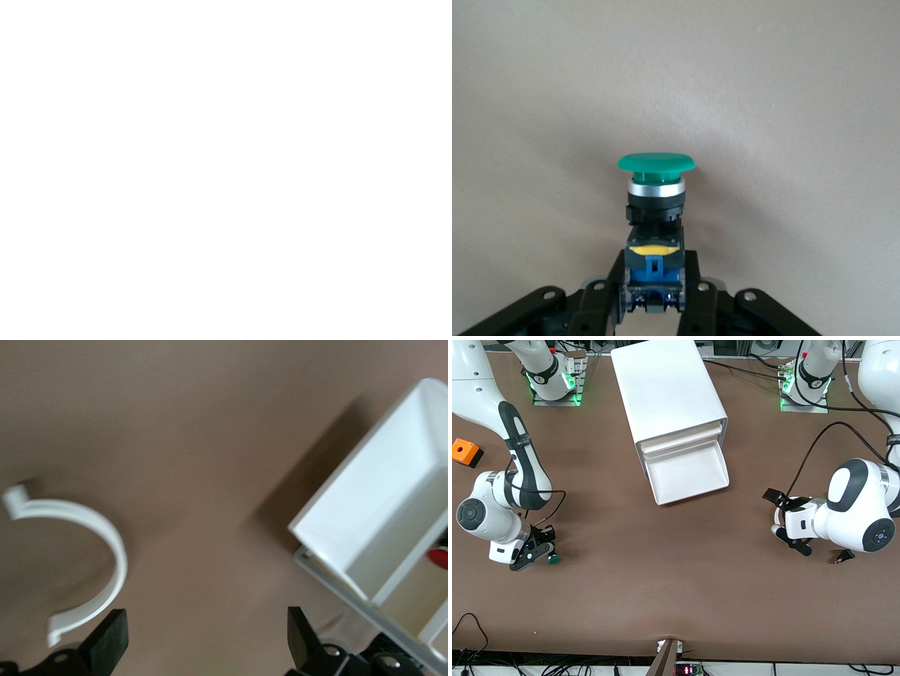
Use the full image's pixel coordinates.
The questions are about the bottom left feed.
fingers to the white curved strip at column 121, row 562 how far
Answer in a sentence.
The Euclidean distance from the gripper fingertips to the white curved strip at column 121, row 562 is 20.3 centimetres.
